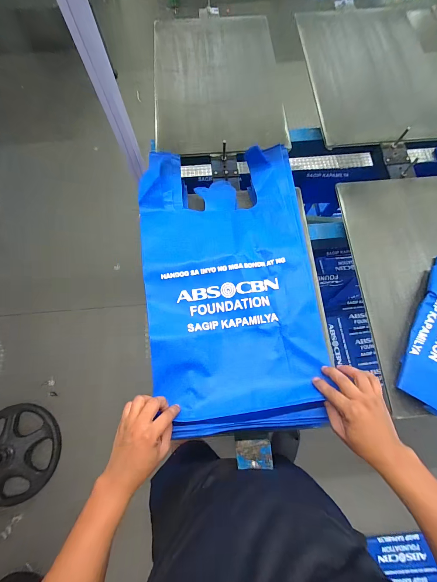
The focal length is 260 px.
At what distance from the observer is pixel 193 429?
0.464m

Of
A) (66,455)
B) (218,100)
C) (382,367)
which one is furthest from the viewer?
(66,455)

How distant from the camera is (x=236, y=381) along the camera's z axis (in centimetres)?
49.2

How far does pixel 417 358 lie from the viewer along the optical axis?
564 millimetres

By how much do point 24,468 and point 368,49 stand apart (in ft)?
7.073

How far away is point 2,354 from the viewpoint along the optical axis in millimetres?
1561

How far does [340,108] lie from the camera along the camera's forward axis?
2.607 ft

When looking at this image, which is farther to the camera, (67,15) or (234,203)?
(234,203)

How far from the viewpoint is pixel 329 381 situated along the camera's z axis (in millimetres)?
454

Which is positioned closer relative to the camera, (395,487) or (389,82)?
(395,487)

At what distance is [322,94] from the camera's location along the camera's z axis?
31.89 inches

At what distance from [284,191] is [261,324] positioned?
0.989ft

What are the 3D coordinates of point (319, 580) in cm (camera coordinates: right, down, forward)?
(8.8, 25.3, 22.8)

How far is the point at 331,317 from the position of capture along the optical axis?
4.541ft

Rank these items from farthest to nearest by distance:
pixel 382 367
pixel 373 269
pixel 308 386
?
pixel 373 269 > pixel 382 367 > pixel 308 386

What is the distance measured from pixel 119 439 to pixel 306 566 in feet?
0.936

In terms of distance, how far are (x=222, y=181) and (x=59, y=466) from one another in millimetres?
1513

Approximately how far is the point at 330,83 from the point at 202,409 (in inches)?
39.57

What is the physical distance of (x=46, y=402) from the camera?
1.305m

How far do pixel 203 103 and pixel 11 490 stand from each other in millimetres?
1785

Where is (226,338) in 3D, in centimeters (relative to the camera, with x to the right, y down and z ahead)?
(1.6, 9.2, 51.4)

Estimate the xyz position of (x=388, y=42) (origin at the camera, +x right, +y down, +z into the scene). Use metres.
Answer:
(0.576, -0.841, 0.887)

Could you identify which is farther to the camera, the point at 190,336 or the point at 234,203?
the point at 234,203
